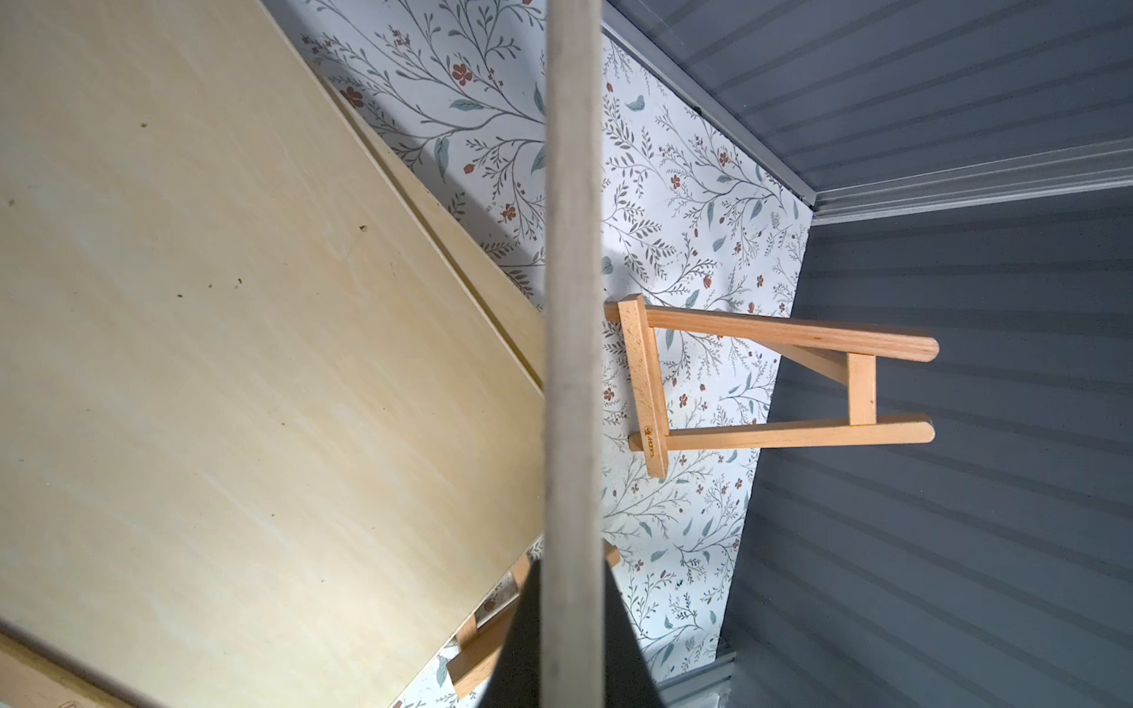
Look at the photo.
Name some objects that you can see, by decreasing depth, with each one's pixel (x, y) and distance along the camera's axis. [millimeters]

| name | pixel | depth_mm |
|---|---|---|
| wooden stand | [847, 355] | 317 |
| light wooden board | [262, 442] | 242 |

